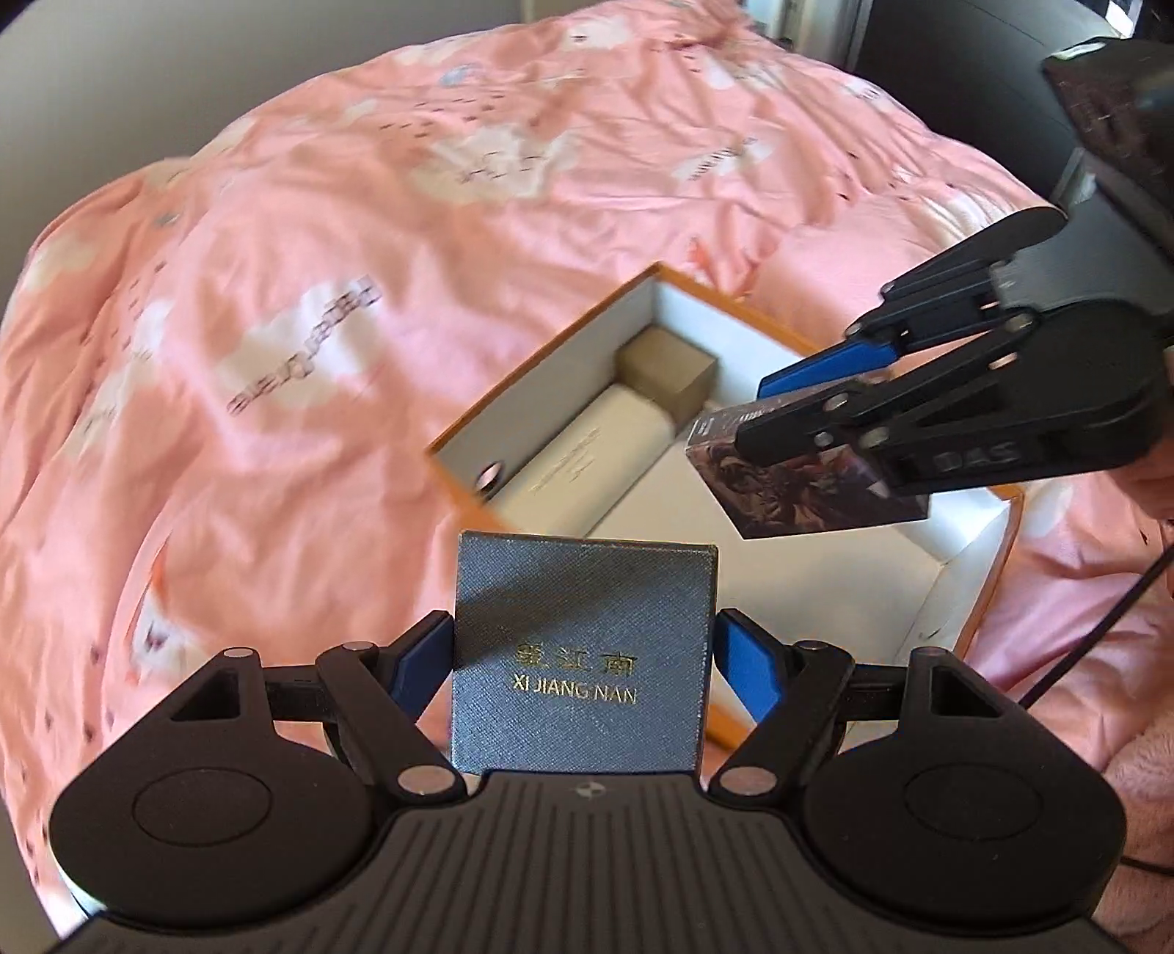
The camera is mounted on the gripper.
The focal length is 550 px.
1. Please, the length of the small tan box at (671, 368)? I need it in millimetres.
roughly 74 millimetres
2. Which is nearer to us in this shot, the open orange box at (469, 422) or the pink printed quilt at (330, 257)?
the open orange box
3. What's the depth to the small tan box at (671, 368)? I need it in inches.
roughly 15.1 inches
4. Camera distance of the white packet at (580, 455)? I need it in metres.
roughly 0.384 metres
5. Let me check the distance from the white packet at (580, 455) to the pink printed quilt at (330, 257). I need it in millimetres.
roughly 290 millimetres
